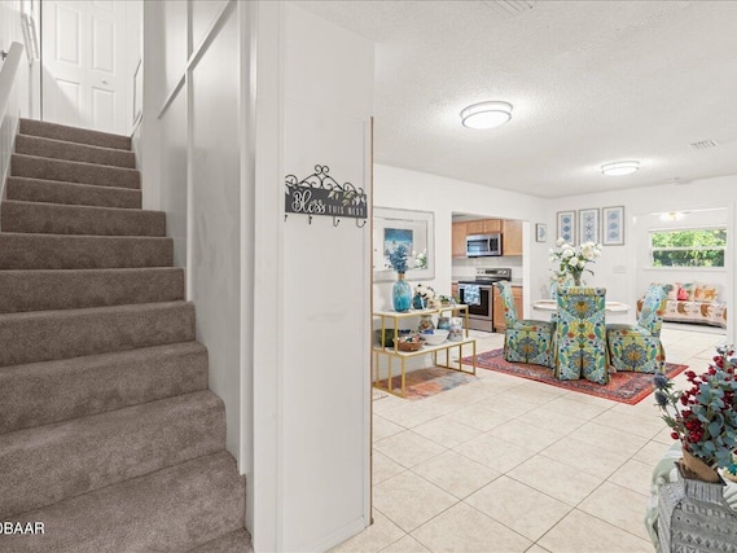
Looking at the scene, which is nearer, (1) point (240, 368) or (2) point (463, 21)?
(1) point (240, 368)

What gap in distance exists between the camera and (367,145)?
1.96 metres

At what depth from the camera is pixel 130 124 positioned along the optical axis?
4.94 m

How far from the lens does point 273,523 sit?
1.58m

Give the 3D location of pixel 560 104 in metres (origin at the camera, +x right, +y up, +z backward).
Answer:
(1.50, 1.36, -3.06)

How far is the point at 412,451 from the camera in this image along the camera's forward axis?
2765 mm

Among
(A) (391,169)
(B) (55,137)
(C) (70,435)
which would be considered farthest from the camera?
(A) (391,169)

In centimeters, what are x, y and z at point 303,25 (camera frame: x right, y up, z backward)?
(-31, 120, -180)

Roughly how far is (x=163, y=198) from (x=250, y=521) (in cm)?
230

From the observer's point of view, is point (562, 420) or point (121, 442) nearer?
point (121, 442)

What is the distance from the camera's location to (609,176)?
570cm

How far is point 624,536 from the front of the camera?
193 centimetres

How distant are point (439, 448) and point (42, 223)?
306 cm

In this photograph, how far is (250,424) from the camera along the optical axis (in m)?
1.57

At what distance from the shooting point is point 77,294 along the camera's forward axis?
2.01 m

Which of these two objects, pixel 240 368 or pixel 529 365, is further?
pixel 529 365

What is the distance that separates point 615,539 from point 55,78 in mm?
6558

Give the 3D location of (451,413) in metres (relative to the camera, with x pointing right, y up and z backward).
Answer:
(0.74, -1.23, -3.45)

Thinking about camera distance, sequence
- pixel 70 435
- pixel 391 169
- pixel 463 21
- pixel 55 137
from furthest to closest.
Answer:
pixel 391 169 → pixel 55 137 → pixel 463 21 → pixel 70 435

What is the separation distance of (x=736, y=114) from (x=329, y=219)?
12.4ft

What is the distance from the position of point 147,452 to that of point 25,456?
395 millimetres

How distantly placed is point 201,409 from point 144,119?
2.71 meters

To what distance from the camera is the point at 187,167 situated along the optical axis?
228 cm
